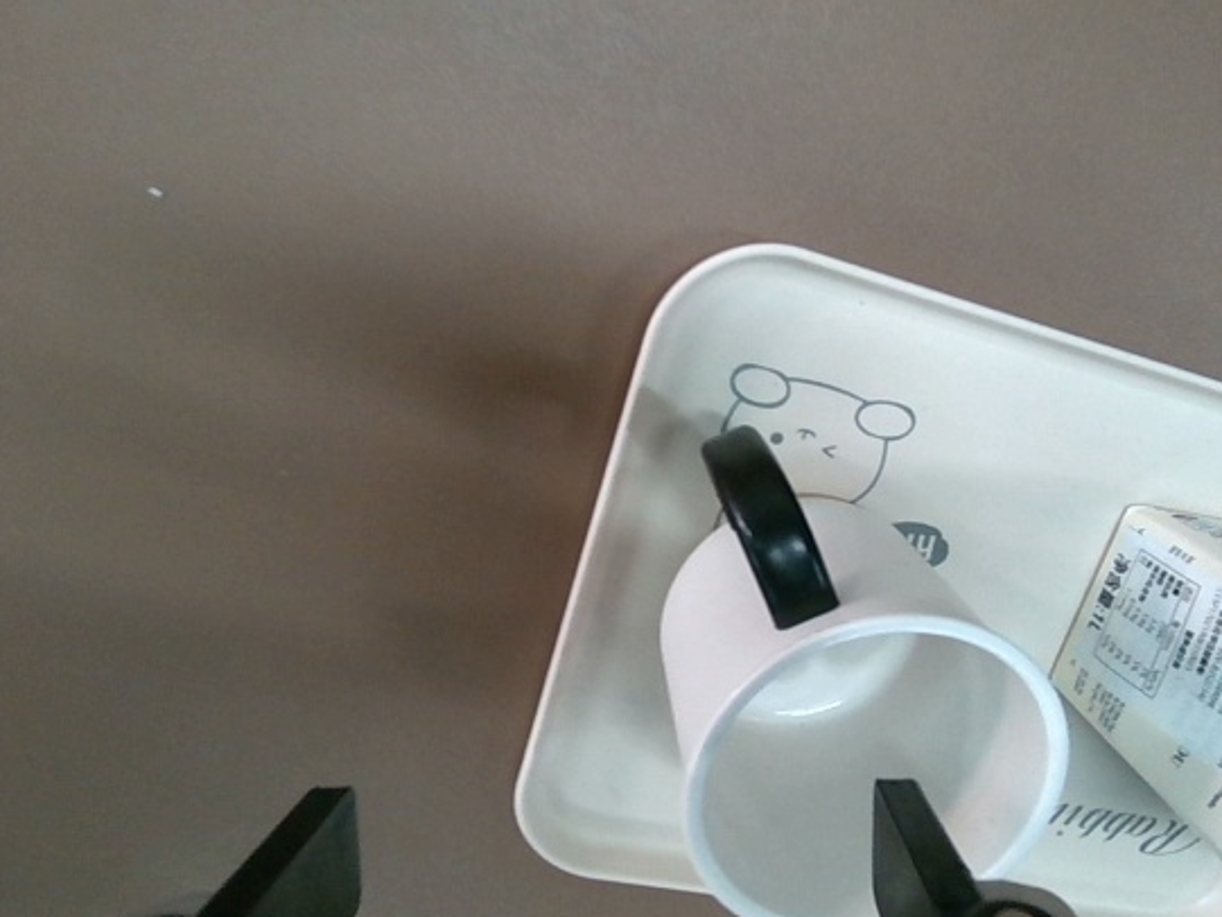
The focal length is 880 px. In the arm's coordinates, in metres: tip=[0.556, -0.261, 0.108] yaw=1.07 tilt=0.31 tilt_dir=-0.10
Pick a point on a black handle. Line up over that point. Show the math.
Black handle: at (755, 495)
Where the gripper would land: (595, 552)
Offset right in the image ≈ 0.035 m
Offset up in the image ≈ 0.040 m
Image right, in the arm's axes = (cos(yaw), sin(yaw)) = (cos(1.07), sin(1.07)) = (0.480, 0.877)
Image up, in the arm's axes = (-sin(yaw), cos(yaw)) = (-0.877, 0.480)
Move = offset right * image right + offset up * image up = 0.035 * (0.480, 0.877) + 0.040 * (-0.877, 0.480) = (-0.018, 0.050) m
New position = tip + move = (0.556, -0.261) + (-0.018, 0.050) = (0.538, -0.211) m
Distance to move = sqrt((-0.018)^2 + 0.050^2) = 0.053 m
Lined up already (within 0.02 m)? 0.053 >= 0.02, so no
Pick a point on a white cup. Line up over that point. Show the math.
White cup: at (877, 678)
Where the gripper would land: (595, 552)
Offset right in the image ≈ 0.092 m
Offset up in the image ≈ -0.057 m
Image right, in the arm's axes = (cos(yaw), sin(yaw)) = (cos(1.07), sin(1.07)) = (0.480, 0.877)
Image up, in the arm's axes = (-sin(yaw), cos(yaw)) = (-0.877, 0.480)
Move = offset right * image right + offset up * image up = 0.092 * (0.480, 0.877) + (-0.057) * (-0.877, 0.480) = (0.094, 0.053) m
New position = tip + move = (0.556, -0.261) + (0.094, 0.053) = (0.650, -0.208) m
Distance to move = sqrt(0.094^2 + 0.053^2) = 0.108 m
Lined up already (within 0.02 m)? 0.108 >= 0.02, so no
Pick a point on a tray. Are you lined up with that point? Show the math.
Tray: at (1001, 434)
Where the gripper would land: (595, 552)
Offset right in the image ≈ 0.129 m
Offset up in the image ≈ 0.026 m
Image right, in the arm's axes = (cos(yaw), sin(yaw)) = (cos(1.07), sin(1.07)) = (0.480, 0.877)
Image up, in the arm's axes = (-sin(yaw), cos(yaw)) = (-0.877, 0.480)
Move = offset right * image right + offset up * image up = 0.129 * (0.480, 0.877) + 0.026 * (-0.877, 0.480) = (0.039, 0.126) m
New position = tip + move = (0.556, -0.261) + (0.039, 0.126) = (0.595, -0.135) m
Distance to move = sqrt(0.039^2 + 0.126^2) = 0.132 m
Lined up (within 0.02 m)? 0.132 >= 0.02, so no
